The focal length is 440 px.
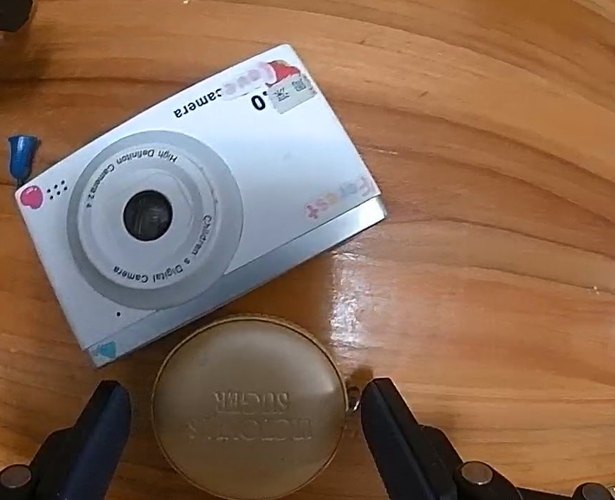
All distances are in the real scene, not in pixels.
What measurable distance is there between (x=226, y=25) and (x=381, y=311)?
0.102m

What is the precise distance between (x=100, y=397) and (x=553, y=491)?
0.518 feet

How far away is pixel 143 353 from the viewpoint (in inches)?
4.54

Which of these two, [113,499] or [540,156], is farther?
[540,156]

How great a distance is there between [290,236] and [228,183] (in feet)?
0.063

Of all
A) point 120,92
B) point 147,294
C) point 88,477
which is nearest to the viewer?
point 88,477

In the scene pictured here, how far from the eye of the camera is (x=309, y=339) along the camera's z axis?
0.359ft

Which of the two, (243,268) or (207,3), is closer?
(243,268)

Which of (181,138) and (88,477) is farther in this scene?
(181,138)

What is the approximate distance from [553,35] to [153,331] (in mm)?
181

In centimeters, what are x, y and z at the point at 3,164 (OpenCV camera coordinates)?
(-9.8, -3.0, 11.6)

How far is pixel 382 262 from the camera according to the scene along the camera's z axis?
126 millimetres

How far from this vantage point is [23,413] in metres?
0.110

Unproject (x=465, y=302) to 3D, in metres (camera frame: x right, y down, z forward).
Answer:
(0.049, 0.016, 0.128)

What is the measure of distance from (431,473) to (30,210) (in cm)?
11.3

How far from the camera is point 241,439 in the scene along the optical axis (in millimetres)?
102

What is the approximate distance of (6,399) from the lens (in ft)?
0.360

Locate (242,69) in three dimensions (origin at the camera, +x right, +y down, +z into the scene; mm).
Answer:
(-16, -47, 106)

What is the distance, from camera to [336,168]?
10.6 cm

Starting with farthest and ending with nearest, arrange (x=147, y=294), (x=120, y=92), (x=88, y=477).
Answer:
(x=120, y=92)
(x=147, y=294)
(x=88, y=477)

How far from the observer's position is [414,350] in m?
0.125

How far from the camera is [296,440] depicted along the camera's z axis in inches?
4.06

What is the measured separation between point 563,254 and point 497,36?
81 mm
